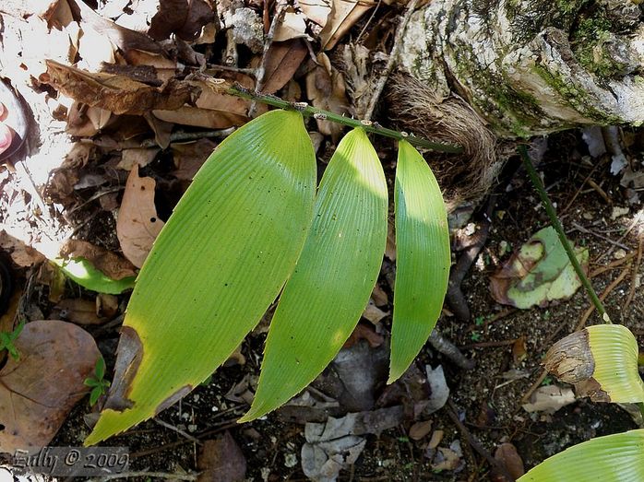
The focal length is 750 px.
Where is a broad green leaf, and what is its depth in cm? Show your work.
Position in the image: (212, 268)
Opposite edges: (93, 442), (301, 116)
Apparent span = √((301 - 93)² + (442 - 116)²) = 387 px
Actual span ≈ 22.3 cm
Depth = focal length · actual span / apparent span = 750 · 22.3 / 387 = 43.2 cm
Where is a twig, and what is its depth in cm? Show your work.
Position in the image: (334, 118)
Opposite edges: (207, 77), (461, 151)
Apparent span = √((461 - 207)² + (151 - 77)²) = 265 px
Actual span ≈ 17.7 cm
Depth = focal length · actual span / apparent span = 750 · 17.7 / 265 = 50.1 cm
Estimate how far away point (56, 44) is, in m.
0.62
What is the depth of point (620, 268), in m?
0.72
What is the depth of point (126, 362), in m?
0.42
